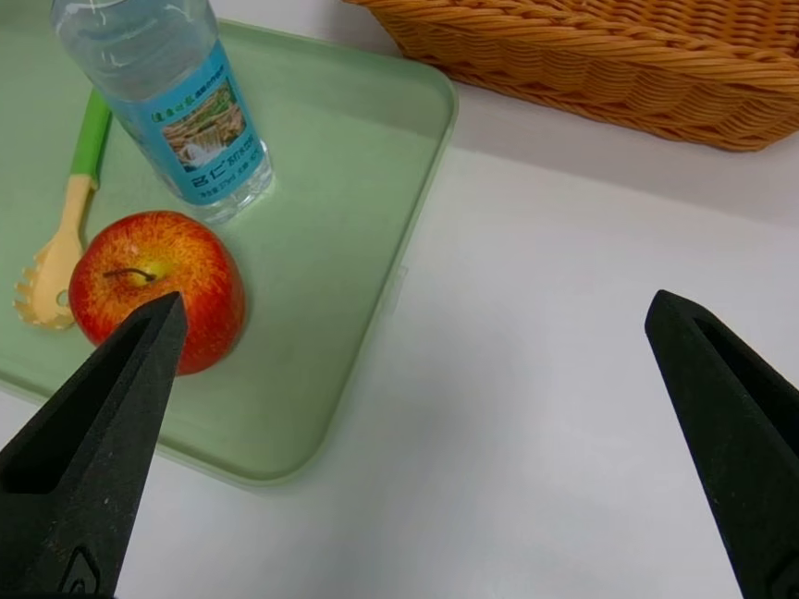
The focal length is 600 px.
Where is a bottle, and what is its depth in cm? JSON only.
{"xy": [141, 44], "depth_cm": 23.9}
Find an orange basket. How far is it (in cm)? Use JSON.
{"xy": [717, 72], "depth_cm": 26.0}
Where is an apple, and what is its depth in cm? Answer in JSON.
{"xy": [154, 255], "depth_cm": 27.5}
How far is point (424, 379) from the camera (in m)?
0.312
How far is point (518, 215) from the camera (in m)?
0.339
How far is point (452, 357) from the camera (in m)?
0.314
